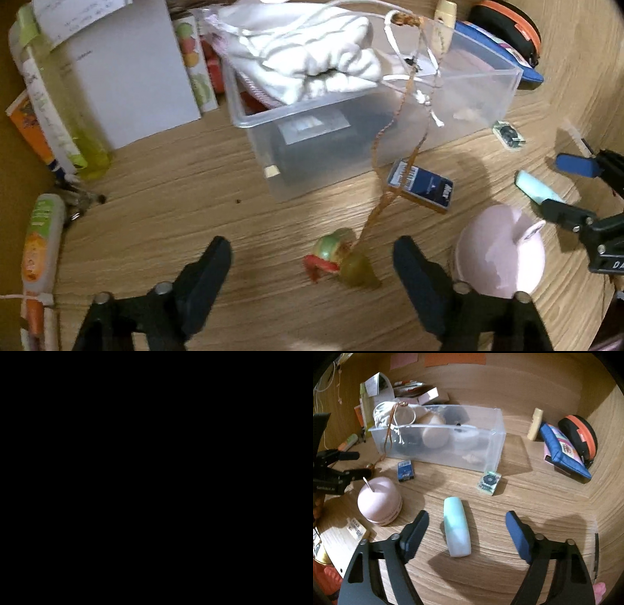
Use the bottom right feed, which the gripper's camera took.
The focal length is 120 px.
From where the picture was taken, the mint tube @ (456, 528) is about 12 cm away.
